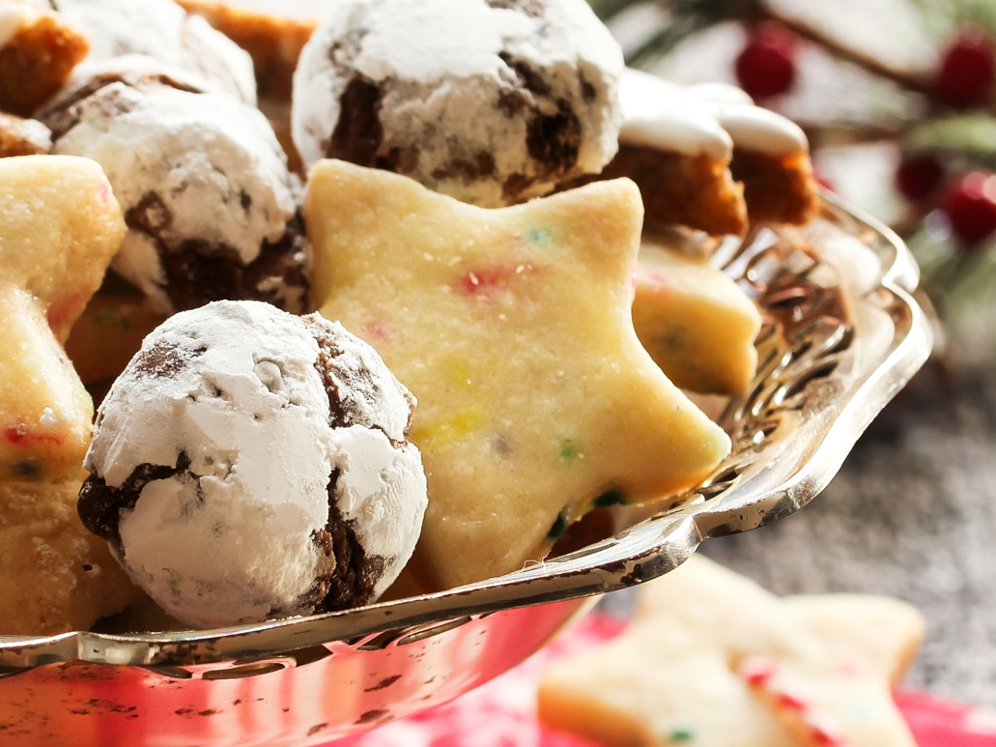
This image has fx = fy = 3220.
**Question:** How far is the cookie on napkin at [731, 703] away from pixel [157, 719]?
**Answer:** They're about 15.1 centimeters apart.

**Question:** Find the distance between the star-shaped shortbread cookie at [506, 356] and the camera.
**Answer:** It's about 36.1 centimeters away.

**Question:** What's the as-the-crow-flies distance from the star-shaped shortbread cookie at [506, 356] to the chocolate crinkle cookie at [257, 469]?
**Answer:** Around 4.3 centimeters.

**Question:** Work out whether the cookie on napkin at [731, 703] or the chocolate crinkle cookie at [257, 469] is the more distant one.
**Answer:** The cookie on napkin is farther.

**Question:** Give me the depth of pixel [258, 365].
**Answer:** Pixel [258, 365] sits about 33.6 centimeters away.

